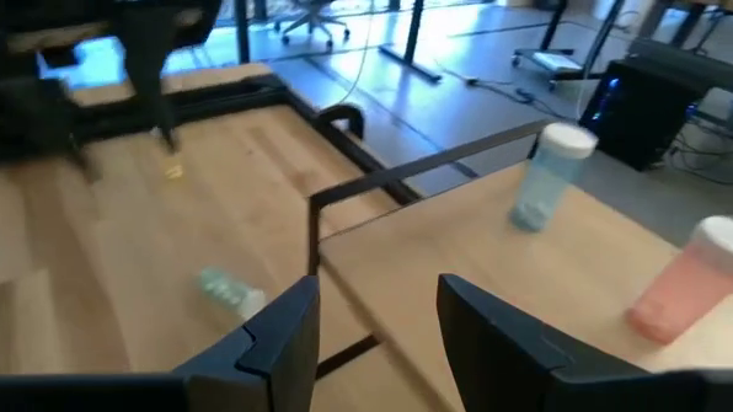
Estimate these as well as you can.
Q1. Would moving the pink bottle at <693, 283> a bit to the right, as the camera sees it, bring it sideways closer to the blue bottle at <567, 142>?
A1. No.

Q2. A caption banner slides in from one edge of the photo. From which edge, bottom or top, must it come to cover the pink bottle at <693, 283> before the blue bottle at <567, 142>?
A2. Bottom.

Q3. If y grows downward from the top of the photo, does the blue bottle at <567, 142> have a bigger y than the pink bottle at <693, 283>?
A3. No.

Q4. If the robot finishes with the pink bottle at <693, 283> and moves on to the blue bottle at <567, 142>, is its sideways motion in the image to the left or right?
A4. Left.

